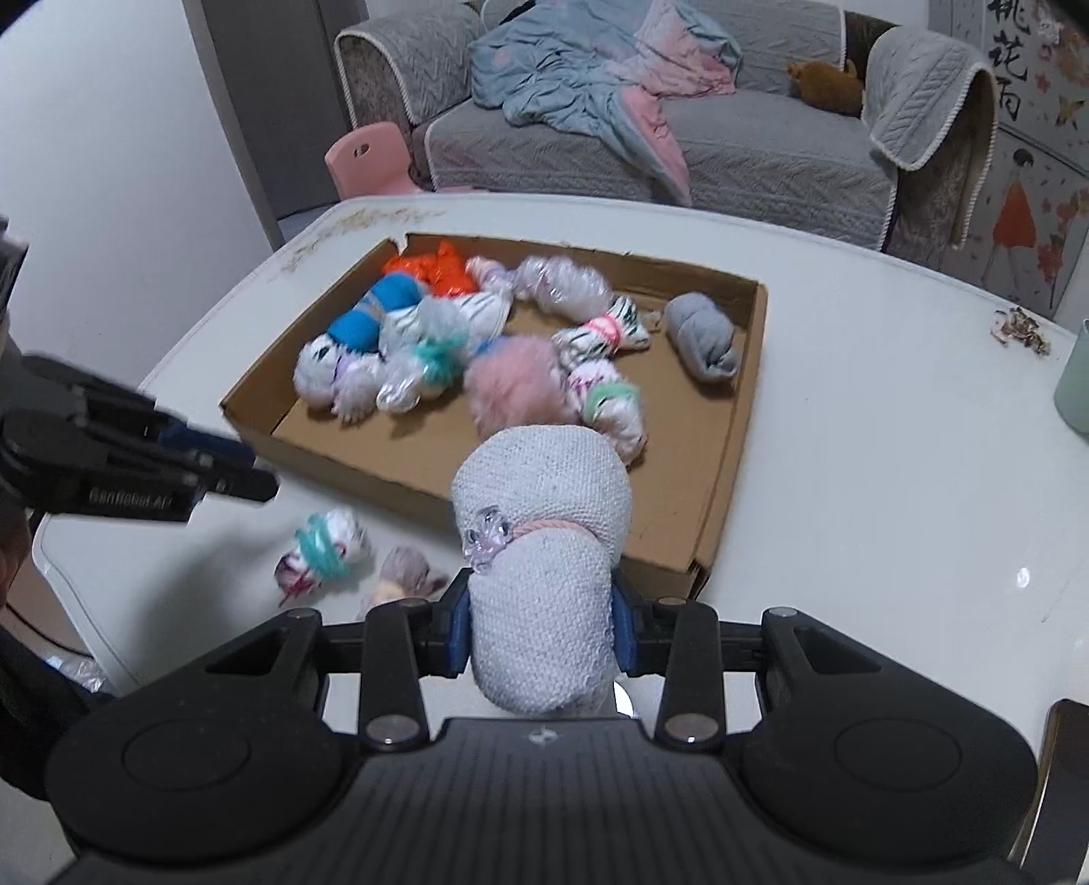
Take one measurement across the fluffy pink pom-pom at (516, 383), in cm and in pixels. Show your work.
Real span ≈ 5.5 cm
Endpoints: (468, 393), (564, 375)
Span in the image = √((564 − 468)² + (393 − 375)²) = 98 px
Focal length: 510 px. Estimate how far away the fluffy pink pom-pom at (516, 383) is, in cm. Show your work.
Depth = focal length × real span ÷ span in the image = 510 × 5.5 ÷ 98 = 28.6 cm
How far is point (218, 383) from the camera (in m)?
0.400
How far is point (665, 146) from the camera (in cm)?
91.3
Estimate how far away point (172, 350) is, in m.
0.458
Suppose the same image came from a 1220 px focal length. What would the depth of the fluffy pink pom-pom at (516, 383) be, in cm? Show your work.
Depth = focal length × real span ÷ span in the image = 1220 × 5.5 ÷ 98 = 68.5 cm
